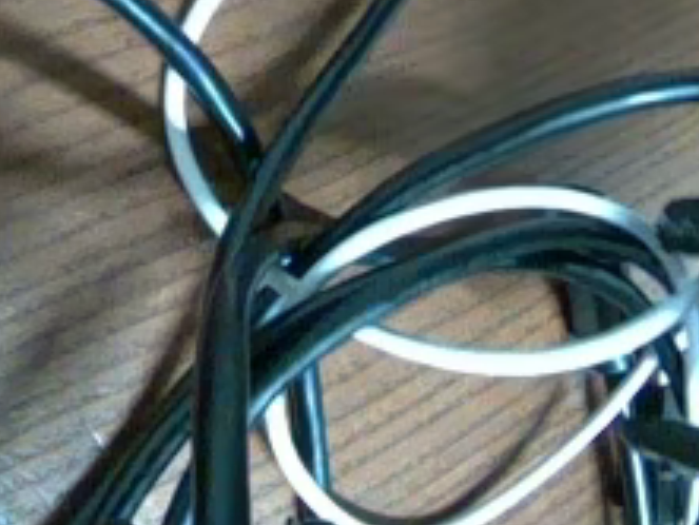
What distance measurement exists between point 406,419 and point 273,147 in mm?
59

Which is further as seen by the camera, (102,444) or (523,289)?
(523,289)

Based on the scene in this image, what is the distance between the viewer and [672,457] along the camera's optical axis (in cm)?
14.3

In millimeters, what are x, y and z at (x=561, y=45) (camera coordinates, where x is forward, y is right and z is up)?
(197, 39, 41)

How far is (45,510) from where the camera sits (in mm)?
141

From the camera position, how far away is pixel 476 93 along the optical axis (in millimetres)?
185

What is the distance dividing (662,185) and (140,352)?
12.0 centimetres

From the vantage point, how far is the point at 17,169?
135 mm

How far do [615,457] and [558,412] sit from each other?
18 millimetres

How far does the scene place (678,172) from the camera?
0.723 feet

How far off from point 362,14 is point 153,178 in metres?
0.047

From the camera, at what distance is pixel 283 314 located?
0.447ft

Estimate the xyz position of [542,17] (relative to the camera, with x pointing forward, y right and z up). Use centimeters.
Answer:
(19.4, 3.5, 4.5)

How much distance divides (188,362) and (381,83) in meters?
0.057

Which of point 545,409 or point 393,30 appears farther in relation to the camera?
point 545,409

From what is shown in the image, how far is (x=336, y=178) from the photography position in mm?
168

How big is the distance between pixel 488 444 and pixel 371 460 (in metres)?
0.027

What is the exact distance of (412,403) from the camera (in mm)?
181

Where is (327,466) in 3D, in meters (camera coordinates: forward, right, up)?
(0.163, -0.004, -0.032)

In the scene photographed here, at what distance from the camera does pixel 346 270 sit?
5.93 inches

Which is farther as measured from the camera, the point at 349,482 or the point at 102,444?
the point at 349,482

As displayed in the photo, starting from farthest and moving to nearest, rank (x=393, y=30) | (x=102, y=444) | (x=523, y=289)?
1. (x=523, y=289)
2. (x=393, y=30)
3. (x=102, y=444)

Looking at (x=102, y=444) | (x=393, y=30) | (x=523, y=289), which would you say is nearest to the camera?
(x=102, y=444)
